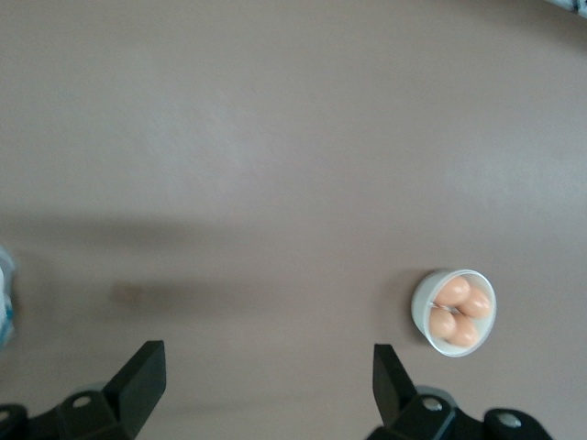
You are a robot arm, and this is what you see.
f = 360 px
- If the camera can't move and both are equally far away, which of the egg @ column 455, row 292 or the white bowl @ column 426, row 291 would need a more wide-angle setting to fill the picture? Return JSON.
- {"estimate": "the white bowl"}
- Suppose the image is cut down the middle and the two halves trade places. Would the egg @ column 455, row 292 then sit in the right-hand half? Return JSON.
- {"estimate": "no"}
- Which would take less wrapping paper to cover completely, the white bowl @ column 426, row 291 or the egg @ column 455, row 292? Return JSON.
- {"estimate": "the egg"}
